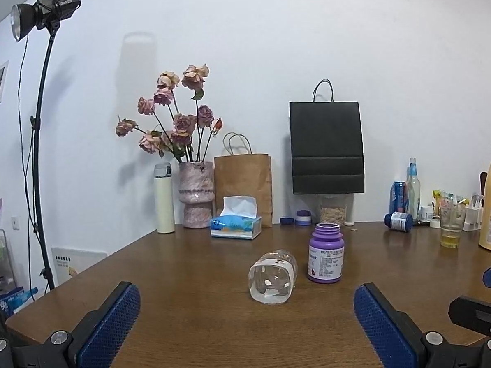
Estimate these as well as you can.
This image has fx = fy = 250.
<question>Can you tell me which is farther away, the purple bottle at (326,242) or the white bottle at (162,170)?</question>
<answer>the white bottle</answer>
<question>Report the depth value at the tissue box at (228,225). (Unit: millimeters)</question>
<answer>739 mm</answer>
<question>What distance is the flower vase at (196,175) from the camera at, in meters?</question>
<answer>0.858 m</answer>
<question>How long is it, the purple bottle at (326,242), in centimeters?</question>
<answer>10.4 cm</answer>
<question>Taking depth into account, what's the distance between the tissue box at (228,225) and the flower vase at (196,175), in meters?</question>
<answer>0.236 m</answer>
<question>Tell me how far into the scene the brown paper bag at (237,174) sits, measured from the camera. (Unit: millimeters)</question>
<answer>912 mm</answer>
